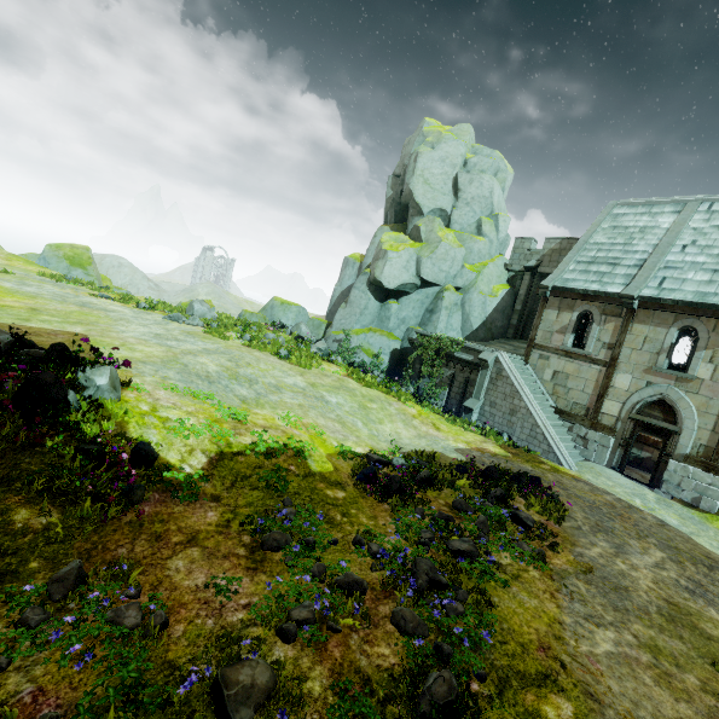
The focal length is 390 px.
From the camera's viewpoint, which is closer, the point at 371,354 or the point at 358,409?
the point at 358,409

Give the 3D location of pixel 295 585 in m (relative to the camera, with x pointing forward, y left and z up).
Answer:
(5.58, 0.91, -3.24)

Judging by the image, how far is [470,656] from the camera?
16.9 ft

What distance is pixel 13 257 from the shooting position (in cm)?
2737

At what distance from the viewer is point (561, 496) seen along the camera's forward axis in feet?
39.9

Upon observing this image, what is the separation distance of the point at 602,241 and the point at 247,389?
756 inches

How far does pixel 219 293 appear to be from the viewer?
67.9 meters

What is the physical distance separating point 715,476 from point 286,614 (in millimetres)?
16459

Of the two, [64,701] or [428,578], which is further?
[428,578]

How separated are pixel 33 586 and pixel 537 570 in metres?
8.04

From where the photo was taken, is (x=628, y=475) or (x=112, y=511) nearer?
(x=112, y=511)

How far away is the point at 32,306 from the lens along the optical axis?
14190mm

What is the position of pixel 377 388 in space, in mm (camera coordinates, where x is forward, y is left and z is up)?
(17111, -828, -1282)

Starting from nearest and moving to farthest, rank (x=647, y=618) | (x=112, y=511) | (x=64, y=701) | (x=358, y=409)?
(x=64, y=701)
(x=112, y=511)
(x=647, y=618)
(x=358, y=409)

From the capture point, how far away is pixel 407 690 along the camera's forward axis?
13.9ft

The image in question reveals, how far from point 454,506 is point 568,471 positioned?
8.29m

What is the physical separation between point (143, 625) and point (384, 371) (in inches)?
832

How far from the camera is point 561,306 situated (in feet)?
62.4

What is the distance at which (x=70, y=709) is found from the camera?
3566 millimetres

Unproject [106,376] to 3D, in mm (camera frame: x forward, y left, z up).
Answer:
(7370, 4712, -315)

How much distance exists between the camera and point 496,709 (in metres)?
4.50

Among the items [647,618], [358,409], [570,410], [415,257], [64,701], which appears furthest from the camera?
[415,257]

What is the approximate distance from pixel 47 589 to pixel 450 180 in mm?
29495
